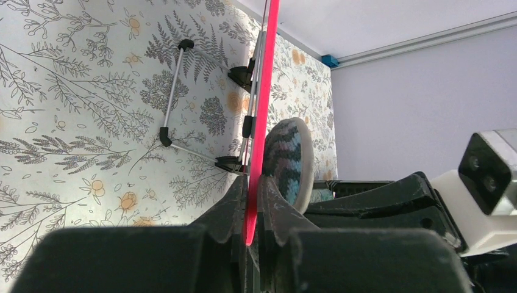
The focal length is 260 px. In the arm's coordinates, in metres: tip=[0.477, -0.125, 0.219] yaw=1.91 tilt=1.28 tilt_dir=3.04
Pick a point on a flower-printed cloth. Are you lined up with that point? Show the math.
Flower-printed cloth: pixel (92, 174)
Where the gripper would land if lowered vertically: (93, 188)
Offset right in the image ≈ -0.004 m
Offset up in the image ≈ 0.014 m
Image right, in the arm's axes = (cos(yaw), sin(yaw)) = (cos(1.91), sin(1.91)) = (-0.333, 0.943)
Image up, in the arm's axes = (-sin(yaw), cos(yaw)) = (-0.943, -0.333)
Move = offset right × image right + offset up × image up = -0.004 × (-0.333, 0.943) + 0.014 × (-0.943, -0.333) = (-0.012, -0.008) m
Target = tip + move = (0.477, -0.125) + (-0.012, -0.008) = (0.465, -0.133) m
Length of the move = √((-0.012)² + (-0.008)²) = 0.014 m
Lined up (within 0.02 m)? 0.014 < 0.02, so yes
